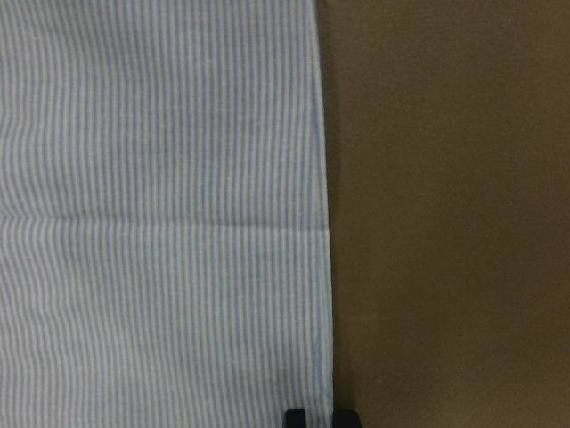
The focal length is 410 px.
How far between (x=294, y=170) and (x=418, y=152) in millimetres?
42

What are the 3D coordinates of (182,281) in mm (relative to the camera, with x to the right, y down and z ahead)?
(-37, 24, 145)

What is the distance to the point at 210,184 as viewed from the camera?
0.14 meters

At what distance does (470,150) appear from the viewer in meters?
0.14

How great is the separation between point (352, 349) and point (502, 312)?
5.5cm

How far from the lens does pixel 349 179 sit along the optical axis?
0.458 feet

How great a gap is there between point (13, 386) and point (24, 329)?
0.078ft

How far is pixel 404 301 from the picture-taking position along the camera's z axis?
0.14m

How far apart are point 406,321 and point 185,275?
80 millimetres

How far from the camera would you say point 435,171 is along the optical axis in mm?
138

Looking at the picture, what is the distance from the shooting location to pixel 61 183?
0.14m

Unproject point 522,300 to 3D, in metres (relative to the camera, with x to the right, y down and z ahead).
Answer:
(0.083, 0.031, 0.144)

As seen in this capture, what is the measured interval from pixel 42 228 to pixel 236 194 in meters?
0.07

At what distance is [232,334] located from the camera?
147 mm

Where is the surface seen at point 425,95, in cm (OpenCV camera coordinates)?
(4.6, -3.8, 13.5)

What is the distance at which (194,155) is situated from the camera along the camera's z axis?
0.14m

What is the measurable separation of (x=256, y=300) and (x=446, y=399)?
0.257 feet

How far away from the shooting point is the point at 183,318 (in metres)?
0.15
